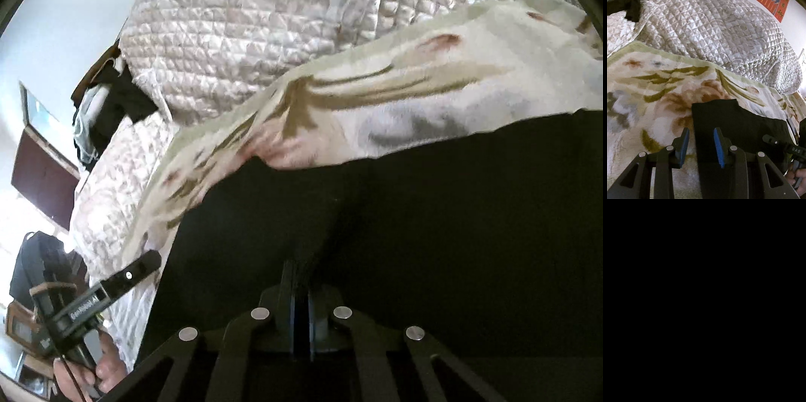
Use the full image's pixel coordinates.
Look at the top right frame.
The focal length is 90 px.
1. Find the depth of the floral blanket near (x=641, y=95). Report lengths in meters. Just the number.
0.150
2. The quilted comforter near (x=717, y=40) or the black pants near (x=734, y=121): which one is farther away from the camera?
quilted comforter
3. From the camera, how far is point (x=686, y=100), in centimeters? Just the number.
20.0
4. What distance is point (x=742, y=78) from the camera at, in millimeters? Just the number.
466
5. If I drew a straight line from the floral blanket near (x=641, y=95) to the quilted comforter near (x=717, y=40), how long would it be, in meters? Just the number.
0.412
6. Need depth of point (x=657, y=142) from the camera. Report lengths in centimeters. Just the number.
11.1
